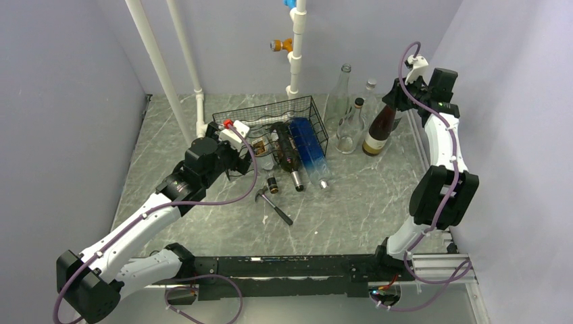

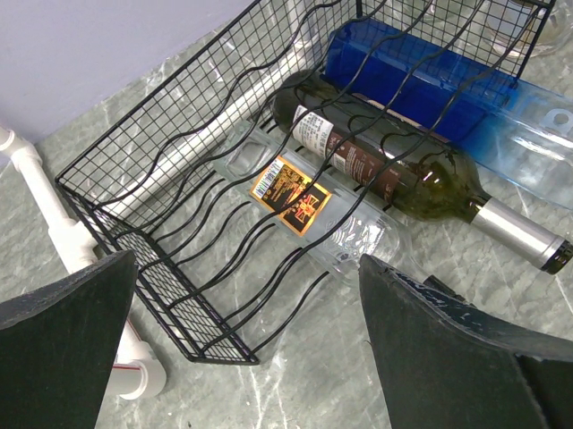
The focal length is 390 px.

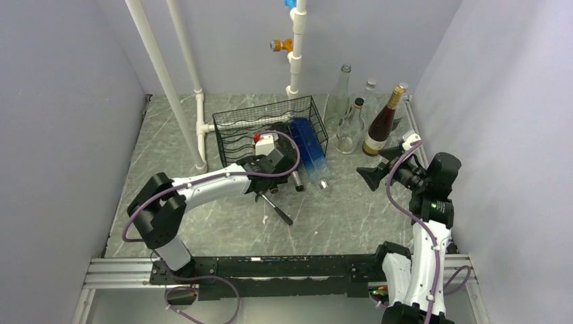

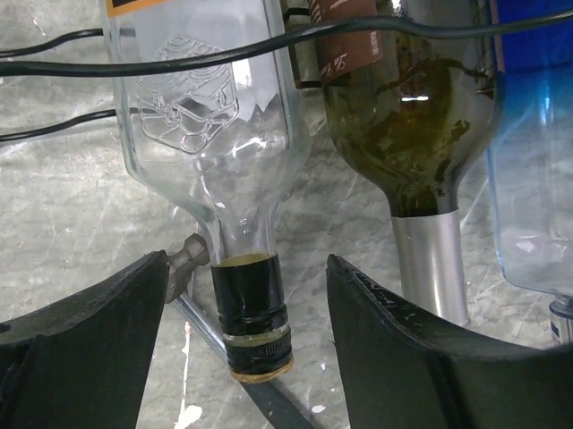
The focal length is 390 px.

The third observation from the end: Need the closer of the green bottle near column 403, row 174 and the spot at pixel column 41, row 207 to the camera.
the green bottle near column 403, row 174
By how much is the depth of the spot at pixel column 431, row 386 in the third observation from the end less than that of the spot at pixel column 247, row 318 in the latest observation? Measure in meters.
0.064 m
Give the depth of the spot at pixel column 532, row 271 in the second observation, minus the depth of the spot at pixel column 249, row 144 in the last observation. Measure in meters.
0.218 m
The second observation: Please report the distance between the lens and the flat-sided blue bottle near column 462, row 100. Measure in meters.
0.345 m
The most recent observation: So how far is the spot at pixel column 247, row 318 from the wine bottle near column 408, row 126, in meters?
0.100 m
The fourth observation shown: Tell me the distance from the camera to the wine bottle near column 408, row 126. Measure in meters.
0.156 m
